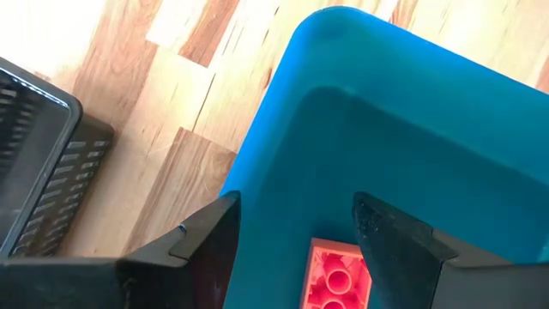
**Question:** With respect to the smooth blue bin seen at [386, 129], does the red studded block seen at [339, 275] appear down or up in the frame?
**Answer:** down

**Question:** How should the gripper move sideways to get away from the smooth blue bin seen at [386, 129]: to the left or to the right?
**Answer:** left

**Question:** To line up with the gripper, should the red studded block seen at [339, 275] travel right or left across the picture?
**Answer:** left

